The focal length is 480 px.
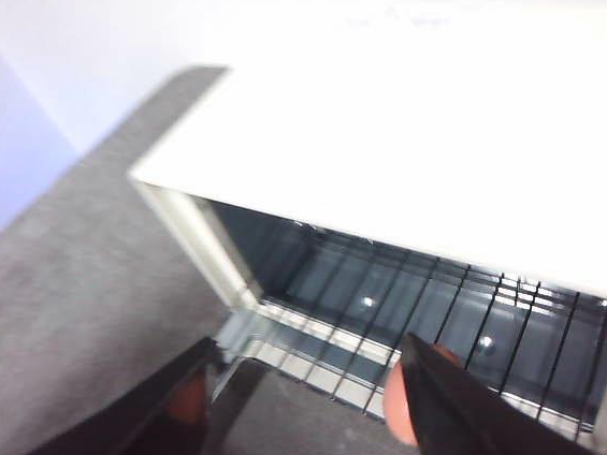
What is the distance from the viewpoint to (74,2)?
946 millimetres

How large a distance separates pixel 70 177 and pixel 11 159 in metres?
0.776

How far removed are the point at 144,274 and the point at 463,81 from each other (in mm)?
416

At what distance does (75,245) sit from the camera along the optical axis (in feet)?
2.084

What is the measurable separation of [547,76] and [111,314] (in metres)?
0.467

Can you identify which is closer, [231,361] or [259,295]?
[259,295]

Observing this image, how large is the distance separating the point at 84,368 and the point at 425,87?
0.420 m

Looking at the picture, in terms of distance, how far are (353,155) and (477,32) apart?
4.85 inches

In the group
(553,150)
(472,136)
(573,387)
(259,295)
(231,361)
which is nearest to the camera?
(553,150)

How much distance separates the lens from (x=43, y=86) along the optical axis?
4.249 feet

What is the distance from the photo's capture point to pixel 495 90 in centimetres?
26.2

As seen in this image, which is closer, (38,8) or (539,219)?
(539,219)

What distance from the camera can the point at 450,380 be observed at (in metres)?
0.094

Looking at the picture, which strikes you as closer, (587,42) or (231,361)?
(587,42)

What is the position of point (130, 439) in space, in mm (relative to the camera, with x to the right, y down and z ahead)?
(-27, 33, 76)

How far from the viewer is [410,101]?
0.279 meters

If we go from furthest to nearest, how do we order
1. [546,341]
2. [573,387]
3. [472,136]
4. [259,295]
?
1. [259,295]
2. [546,341]
3. [573,387]
4. [472,136]

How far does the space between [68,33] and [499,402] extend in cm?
118.3

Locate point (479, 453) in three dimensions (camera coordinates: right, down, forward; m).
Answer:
(0.028, 0.036, 0.077)

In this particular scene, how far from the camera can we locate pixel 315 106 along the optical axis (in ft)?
1.008

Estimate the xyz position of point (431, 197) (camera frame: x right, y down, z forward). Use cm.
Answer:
(5.9, -1.4, 22.5)

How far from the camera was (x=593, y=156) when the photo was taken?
21.2 centimetres

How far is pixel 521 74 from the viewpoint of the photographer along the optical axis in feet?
0.867
